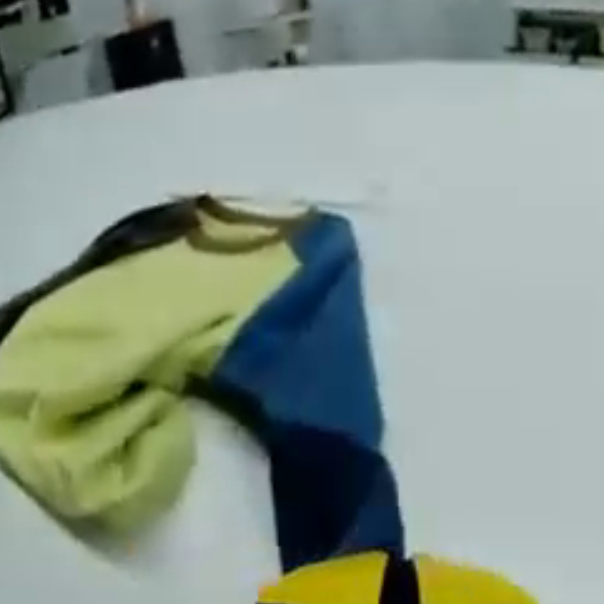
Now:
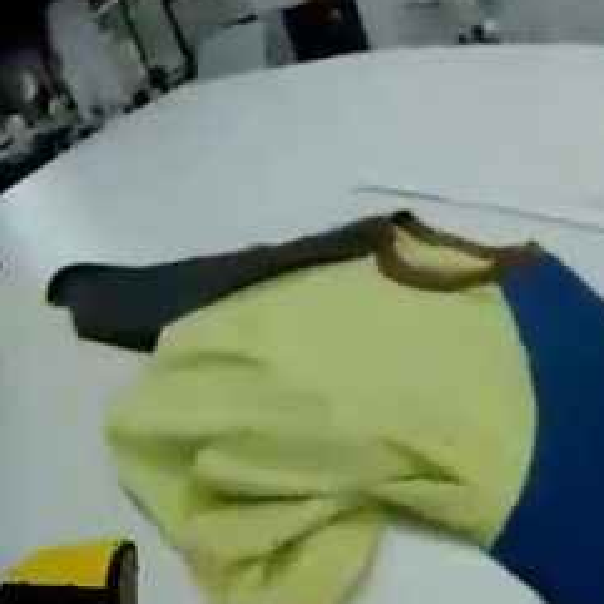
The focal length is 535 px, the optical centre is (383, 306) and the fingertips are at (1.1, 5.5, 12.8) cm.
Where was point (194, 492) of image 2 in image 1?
[44, 424]
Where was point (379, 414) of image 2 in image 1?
[190, 339]
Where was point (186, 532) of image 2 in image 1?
[42, 458]
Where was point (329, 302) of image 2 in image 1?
[149, 275]
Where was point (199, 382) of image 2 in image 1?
[44, 346]
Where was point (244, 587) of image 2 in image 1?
[99, 482]
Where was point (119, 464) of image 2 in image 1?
out of view
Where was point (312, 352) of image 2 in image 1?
[135, 309]
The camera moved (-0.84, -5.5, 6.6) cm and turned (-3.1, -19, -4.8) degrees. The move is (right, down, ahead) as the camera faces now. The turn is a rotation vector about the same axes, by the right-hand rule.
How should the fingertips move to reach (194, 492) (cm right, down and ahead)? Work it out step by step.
Same point in image 1: (44, 424)
Lens distortion: large, but it mostly cancels out here
Corrected for the turn = (44, 424) rotated by (3.1, 19, 4.8) degrees = (252, 362)
Parallax in y = 362 - 492 = -130 px
Pixels from centre = 362 - 306 = 56 px
Depth = (focal length × move down - pixels from centre × move ahead) / parallax = (535 × (-5.5) - 56 × 6.6) / (-130) = (-2942.5 - 369.6) / (-130) = -3312.1 / (-130) = 25.5 cm
Right of the camera ≈ -9.9 cm
Down from the camera ≈ 9.7 cm
Offset = (right, down, depth) - fingertips = (-9.9, 9.7, 25.5) - (1.1, 5.5, 12.8) = (-11.0, 4.2, 12.7) cm
Between the fingers? no
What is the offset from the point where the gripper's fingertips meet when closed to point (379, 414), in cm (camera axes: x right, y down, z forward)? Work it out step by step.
Same point in image 1: (190, 339)
Lens distortion: small
Corrected for the turn = (190, 339) rotated by (3.1, 19, 4.8) degrees = (374, 301)
Parallax in y = 301 - 414 = -113 px
Pixels from centre = 301 - 306 = -5 px
Depth = (focal length × move down - pixels from centre × move ahead) / parallax = (535 × (-5.5) - (-5) × 6.6) / (-113) = (-2942.5 - (-33)) / (-113) = -2909.5 / (-113) = 25.7 cm
Right of the camera = (x - centre x) × depth / focal length = (379 - 383) × 25.7 / 535 = -0.2 cm
Down from the camera = (y - centre y) × depth / focal length = (414 - 306) × 25.7 / 535 = 5.2 cm
Offset = (right, down, depth) - fingertips = (-0.2, 5.2, 25.7) - (1.1, 5.5, 12.8) = (-1.3, -0.3, 12.9) cm
Between the fingers? no
